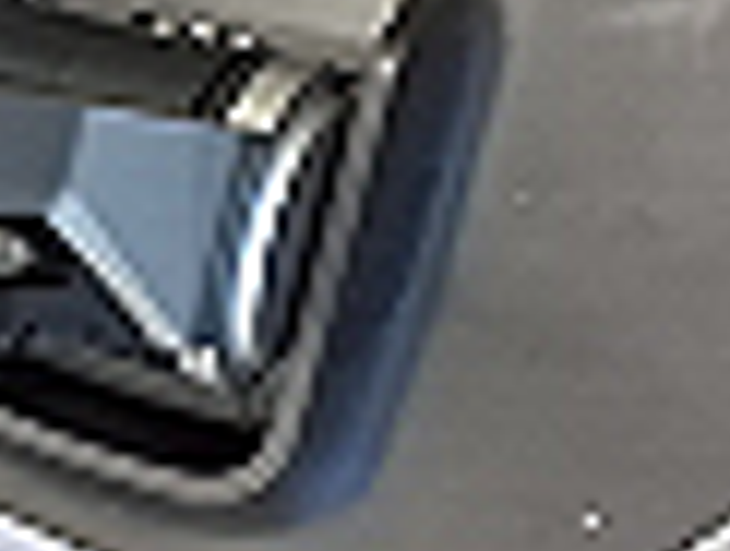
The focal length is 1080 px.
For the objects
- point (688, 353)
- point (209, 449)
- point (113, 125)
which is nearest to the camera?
point (113, 125)

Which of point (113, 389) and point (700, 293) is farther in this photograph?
point (113, 389)

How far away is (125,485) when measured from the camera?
43.7 centimetres

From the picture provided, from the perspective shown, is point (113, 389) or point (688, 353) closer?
point (688, 353)

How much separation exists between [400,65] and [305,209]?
59 millimetres

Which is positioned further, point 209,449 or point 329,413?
point 209,449

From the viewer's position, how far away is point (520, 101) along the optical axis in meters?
0.402

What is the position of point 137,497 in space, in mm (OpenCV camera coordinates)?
(-93, 91, 435)

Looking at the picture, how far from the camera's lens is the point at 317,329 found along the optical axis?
0.383m

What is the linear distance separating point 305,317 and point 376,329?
27 mm

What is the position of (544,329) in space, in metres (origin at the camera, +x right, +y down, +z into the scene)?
(0.060, 0.019, 0.397)

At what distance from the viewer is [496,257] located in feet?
1.312

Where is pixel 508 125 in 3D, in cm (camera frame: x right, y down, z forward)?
(4.8, -5.3, 40.2)

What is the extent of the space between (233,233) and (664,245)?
0.147 metres

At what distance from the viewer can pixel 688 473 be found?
1.271ft

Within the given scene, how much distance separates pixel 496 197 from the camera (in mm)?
401

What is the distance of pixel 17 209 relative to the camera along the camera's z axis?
0.267 meters

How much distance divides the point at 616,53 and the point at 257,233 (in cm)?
14.3

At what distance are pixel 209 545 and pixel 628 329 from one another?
17.5 cm

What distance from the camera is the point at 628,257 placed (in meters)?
0.394

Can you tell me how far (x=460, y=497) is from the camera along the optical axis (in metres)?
0.399

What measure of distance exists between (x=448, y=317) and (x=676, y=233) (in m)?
0.079

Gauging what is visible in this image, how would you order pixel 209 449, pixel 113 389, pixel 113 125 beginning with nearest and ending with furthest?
pixel 113 125 → pixel 209 449 → pixel 113 389
